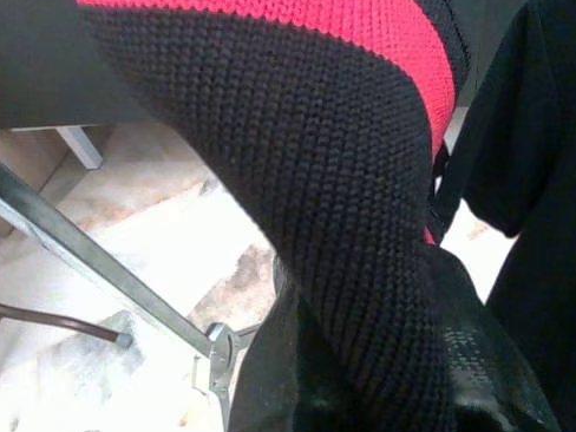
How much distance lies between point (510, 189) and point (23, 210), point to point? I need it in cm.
34.9cm
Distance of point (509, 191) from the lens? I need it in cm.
36.4cm
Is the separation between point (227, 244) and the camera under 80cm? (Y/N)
N
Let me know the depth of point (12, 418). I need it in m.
0.916m
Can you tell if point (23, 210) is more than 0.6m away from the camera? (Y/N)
N
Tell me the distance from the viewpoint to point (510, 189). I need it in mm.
361mm
